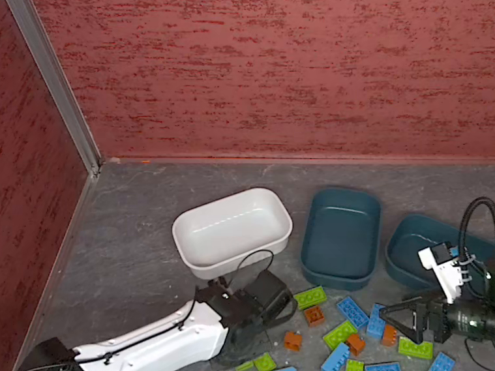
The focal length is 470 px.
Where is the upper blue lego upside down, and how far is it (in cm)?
(360, 318), 94.6 cm
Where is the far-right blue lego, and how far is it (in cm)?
(441, 370), 87.6 cm
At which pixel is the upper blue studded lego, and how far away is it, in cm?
(374, 329), 92.9 cm
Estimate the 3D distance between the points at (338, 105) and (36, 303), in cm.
81.5
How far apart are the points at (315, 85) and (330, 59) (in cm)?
7.3
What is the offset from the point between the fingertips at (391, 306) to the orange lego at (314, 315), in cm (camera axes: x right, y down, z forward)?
-12.4, 5.4, 16.4
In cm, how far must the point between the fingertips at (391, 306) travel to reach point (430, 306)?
9.9
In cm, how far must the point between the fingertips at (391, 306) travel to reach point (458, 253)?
15.1
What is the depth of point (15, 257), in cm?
93.8
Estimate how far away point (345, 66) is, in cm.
105.5
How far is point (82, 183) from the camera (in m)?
1.255
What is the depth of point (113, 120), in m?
1.191
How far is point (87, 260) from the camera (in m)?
1.047
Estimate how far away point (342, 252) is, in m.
1.040
